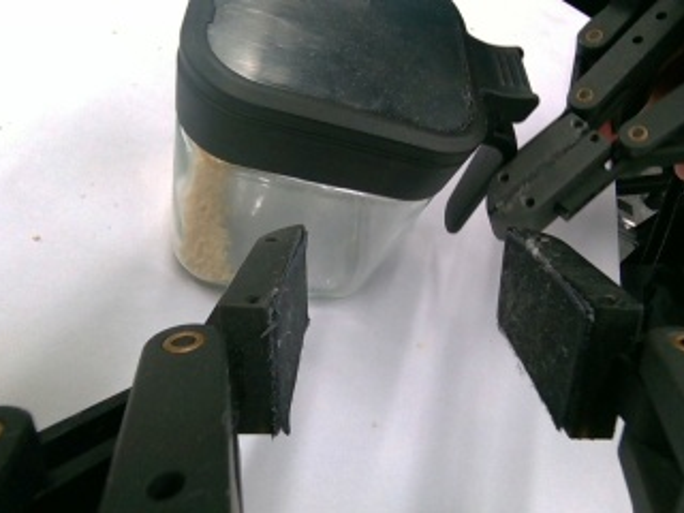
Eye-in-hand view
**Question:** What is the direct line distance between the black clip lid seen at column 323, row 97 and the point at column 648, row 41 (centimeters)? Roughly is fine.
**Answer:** 11

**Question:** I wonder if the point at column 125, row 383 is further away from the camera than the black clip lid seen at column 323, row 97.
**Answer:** yes

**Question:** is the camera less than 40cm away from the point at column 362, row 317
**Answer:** yes

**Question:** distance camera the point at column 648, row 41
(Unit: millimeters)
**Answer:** 137

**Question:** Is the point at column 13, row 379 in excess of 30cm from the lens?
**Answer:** no

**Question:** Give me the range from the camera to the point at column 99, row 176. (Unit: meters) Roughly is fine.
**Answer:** 0.17

